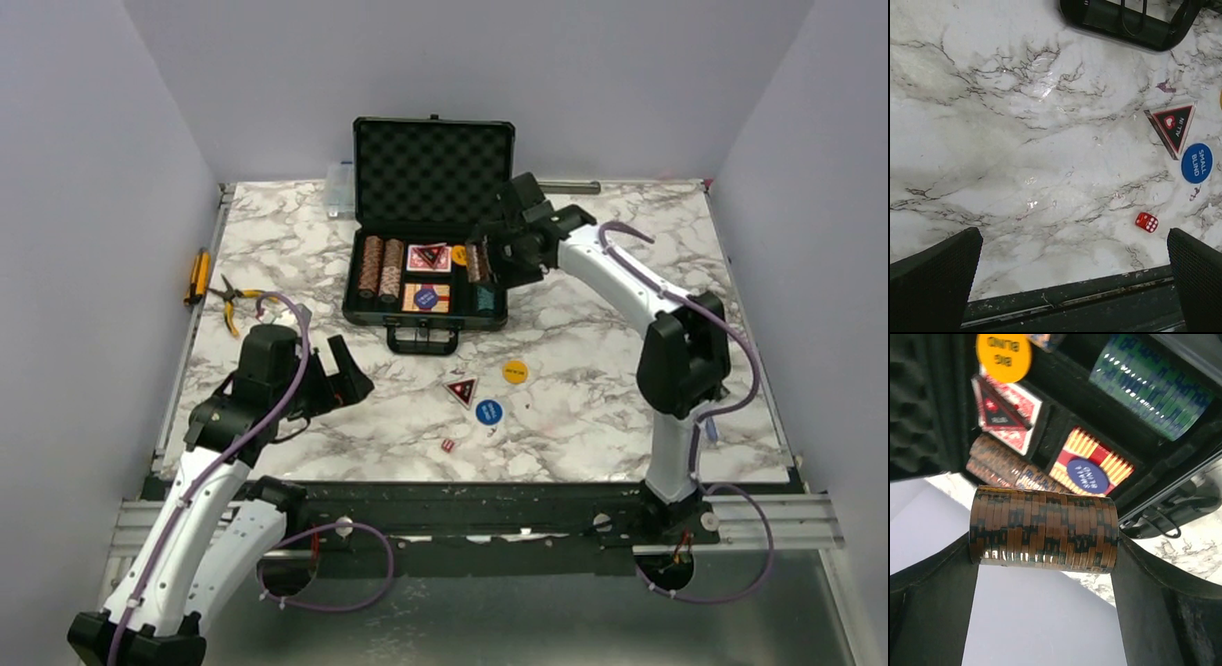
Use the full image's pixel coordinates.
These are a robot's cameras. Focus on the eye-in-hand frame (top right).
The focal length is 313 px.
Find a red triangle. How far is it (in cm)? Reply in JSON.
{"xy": [1174, 127], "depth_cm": 34.3}
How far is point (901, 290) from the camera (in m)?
0.087
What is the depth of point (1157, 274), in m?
0.386
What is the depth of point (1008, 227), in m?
0.283
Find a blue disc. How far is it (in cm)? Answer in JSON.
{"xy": [1197, 162], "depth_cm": 37.4}
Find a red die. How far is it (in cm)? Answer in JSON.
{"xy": [1146, 222], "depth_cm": 34.0}
